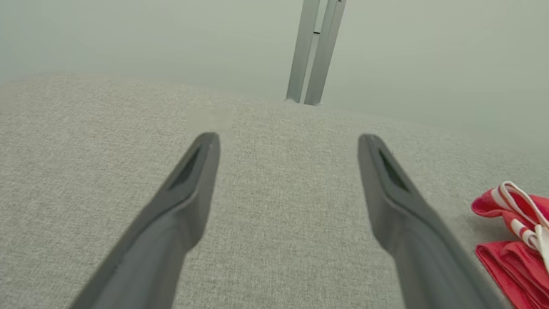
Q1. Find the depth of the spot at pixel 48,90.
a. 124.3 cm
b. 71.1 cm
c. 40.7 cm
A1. c

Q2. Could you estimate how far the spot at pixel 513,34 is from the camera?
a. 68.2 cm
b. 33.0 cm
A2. a

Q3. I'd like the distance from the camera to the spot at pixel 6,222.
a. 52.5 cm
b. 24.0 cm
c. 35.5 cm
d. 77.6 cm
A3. b

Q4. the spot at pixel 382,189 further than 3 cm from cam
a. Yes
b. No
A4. a

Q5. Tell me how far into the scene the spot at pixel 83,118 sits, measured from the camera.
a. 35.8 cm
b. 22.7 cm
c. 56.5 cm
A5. a

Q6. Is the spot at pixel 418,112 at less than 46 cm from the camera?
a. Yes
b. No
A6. b

